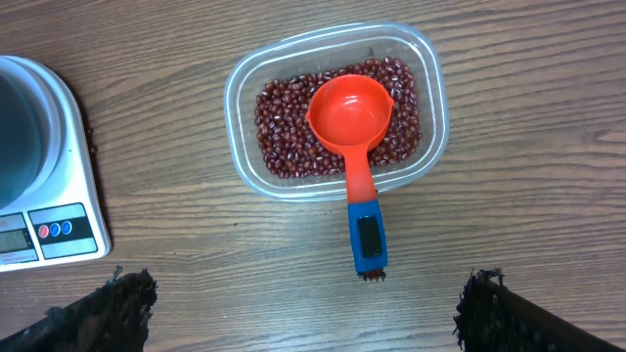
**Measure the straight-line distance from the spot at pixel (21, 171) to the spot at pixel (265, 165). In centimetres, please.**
Estimated: 21.8 centimetres.

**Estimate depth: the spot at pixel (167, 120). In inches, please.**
The camera is 12.8 inches from the spot at pixel (167, 120).

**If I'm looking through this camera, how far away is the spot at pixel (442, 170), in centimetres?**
About 28.9 centimetres.

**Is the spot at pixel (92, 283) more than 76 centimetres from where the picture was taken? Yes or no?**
No.

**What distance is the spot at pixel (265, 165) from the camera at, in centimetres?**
Around 27.0 centimetres.

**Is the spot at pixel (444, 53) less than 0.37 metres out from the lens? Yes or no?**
Yes.

